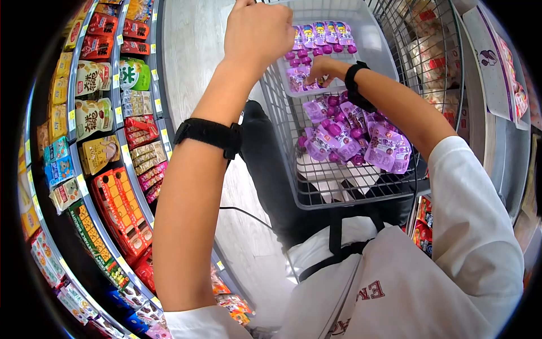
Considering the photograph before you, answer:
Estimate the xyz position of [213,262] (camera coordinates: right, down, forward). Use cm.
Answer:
(-56.9, 69.3, 121.3)

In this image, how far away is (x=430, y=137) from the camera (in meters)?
0.162

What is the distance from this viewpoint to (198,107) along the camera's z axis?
14.9cm

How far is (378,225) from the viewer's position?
0.424 m

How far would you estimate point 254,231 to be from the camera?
50.42 inches

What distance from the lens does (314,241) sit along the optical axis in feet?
1.422

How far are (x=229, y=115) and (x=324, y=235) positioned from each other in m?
0.385

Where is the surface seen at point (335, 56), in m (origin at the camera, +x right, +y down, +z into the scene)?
(0.171, -0.403, 0.457)

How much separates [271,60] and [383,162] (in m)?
0.330

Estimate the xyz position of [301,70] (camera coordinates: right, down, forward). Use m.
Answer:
(0.051, -0.320, 0.447)

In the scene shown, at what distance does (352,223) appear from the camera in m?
0.432

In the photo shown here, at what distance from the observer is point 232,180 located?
3.618 ft

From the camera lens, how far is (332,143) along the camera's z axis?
44.1 cm

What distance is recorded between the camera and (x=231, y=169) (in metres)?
1.065
